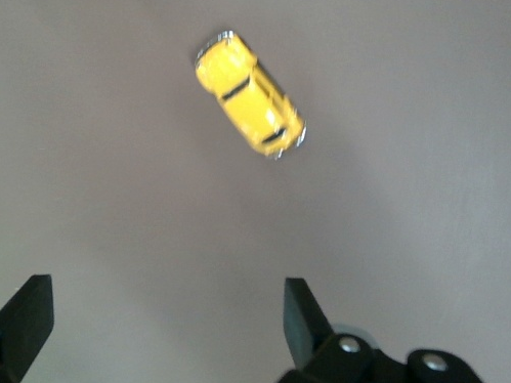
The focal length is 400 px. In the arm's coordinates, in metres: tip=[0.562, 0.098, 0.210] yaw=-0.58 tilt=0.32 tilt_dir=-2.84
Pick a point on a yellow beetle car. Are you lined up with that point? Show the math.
Yellow beetle car: at (251, 96)
Where the gripper would land: (231, 127)
Error right in the picture ≈ 0.019 m
Error up in the picture ≈ 0.038 m
Picture right, in the arm's axes = (cos(yaw), sin(yaw)) = (cos(-0.58), sin(-0.58)) = (0.836, -0.548)
Picture up, in the arm's axes = (-sin(yaw), cos(yaw)) = (0.548, 0.836)
Move = error right · picture right + error up · picture up = 0.019 · (0.836, -0.548) + 0.038 · (0.548, 0.836) = (0.037, 0.021) m
Target = tip + move = (0.562, 0.098) + (0.037, 0.021) = (0.599, 0.119) m
Length of the move = √(0.037² + 0.021²) = 0.043 m
Lined up (within 0.02 m)? 0.043 ≥ 0.02, so no
